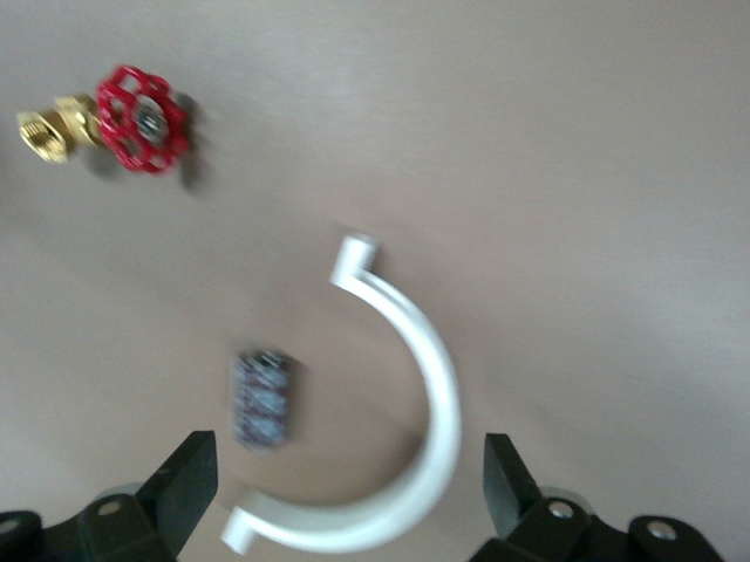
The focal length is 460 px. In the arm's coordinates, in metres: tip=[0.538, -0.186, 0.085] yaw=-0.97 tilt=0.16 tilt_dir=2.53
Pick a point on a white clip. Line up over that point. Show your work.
White clip: pixel (434, 388)
Where the gripper would land: (386, 372)
Error right in the image ≈ 0.027 m
Error up in the image ≈ 0.001 m
Image right, in the arm's axes = (cos(yaw), sin(yaw)) = (cos(-0.97), sin(-0.97)) = (0.565, -0.825)
Image up, in the arm's axes = (-sin(yaw), cos(yaw)) = (0.825, 0.565)
Move = error right × image right + error up × image up = 0.027 × (0.565, -0.825) + 0.001 × (0.825, 0.565) = (0.016, -0.022) m
Goal = tip + move = (0.538, -0.186) + (0.016, -0.022) = (0.554, -0.208) m
Distance to move = √(0.016² + (-0.022)²) = 0.027 m
Lined up before moving (within 0.02 m)? 0.027 ≥ 0.02, so no
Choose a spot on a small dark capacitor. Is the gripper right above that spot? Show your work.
Small dark capacitor: pixel (264, 399)
Where the gripper would land: (386, 372)
Error right in the image ≈ -0.061 m
Error up in the image ≈ -0.008 m
Image right, in the arm's axes = (cos(yaw), sin(yaw)) = (cos(-0.97), sin(-0.97)) = (0.565, -0.825)
Image up, in the arm's axes = (-sin(yaw), cos(yaw)) = (0.825, 0.565)
Move = error right × image right + error up × image up = -0.061 × (0.565, -0.825) + (-0.008) × (0.825, 0.565) = (-0.041, 0.046) m
Goal = tip + move = (0.538, -0.186) + (-0.041, 0.046) = (0.497, -0.140) m
Distance to move = √((-0.041)² + 0.046²) = 0.062 m
Lined up (within 0.02 m)? 0.062 ≥ 0.02, so no
